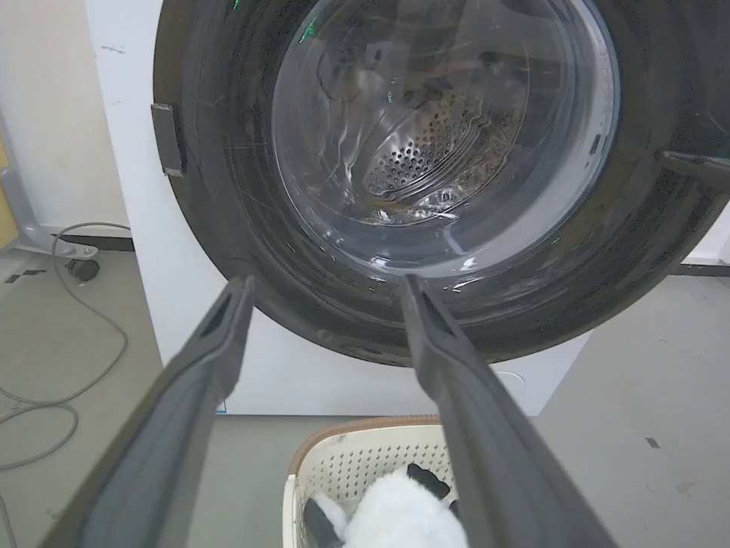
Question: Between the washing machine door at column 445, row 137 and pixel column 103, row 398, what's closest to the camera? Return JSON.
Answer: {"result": "washing machine door at column 445, row 137"}

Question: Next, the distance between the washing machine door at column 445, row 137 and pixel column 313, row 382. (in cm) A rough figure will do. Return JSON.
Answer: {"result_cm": 39}

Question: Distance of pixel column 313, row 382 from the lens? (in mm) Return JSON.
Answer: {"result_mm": 561}

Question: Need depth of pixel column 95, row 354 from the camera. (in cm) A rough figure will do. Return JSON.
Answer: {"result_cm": 69}

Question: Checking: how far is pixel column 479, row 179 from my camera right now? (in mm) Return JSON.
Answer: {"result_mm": 460}

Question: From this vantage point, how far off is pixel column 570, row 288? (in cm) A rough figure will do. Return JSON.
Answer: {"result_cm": 44}

